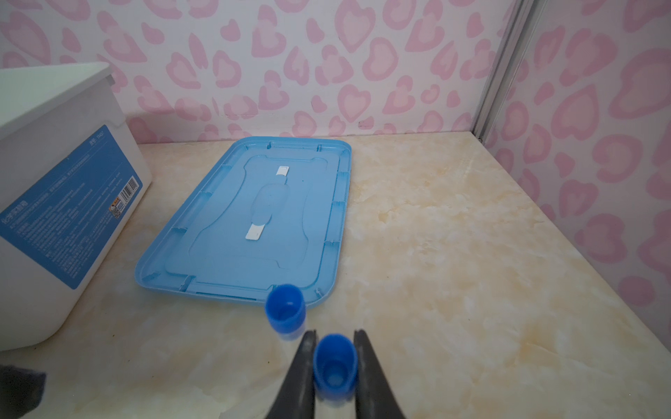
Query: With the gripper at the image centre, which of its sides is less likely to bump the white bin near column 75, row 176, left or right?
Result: right
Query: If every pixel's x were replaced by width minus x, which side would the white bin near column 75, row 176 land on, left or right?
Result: right
